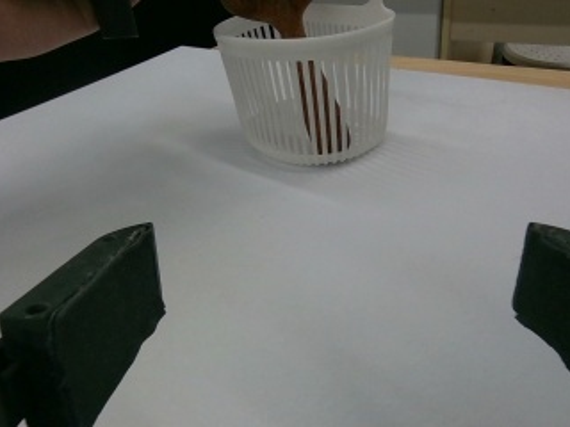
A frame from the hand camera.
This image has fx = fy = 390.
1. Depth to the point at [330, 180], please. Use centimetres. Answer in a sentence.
The point at [330, 180] has a depth from the camera of 27.9 centimetres.
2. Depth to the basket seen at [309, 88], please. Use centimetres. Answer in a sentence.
The basket seen at [309, 88] has a depth from the camera of 25.3 centimetres.
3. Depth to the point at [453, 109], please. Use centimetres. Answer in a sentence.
The point at [453, 109] has a depth from the camera of 33.3 centimetres.
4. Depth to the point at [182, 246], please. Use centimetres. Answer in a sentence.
The point at [182, 246] has a depth from the camera of 25.1 centimetres.
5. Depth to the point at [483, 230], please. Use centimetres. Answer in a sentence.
The point at [483, 230] has a depth from the camera of 21.5 centimetres.
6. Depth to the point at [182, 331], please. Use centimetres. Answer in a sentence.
The point at [182, 331] has a depth from the camera of 19.7 centimetres.
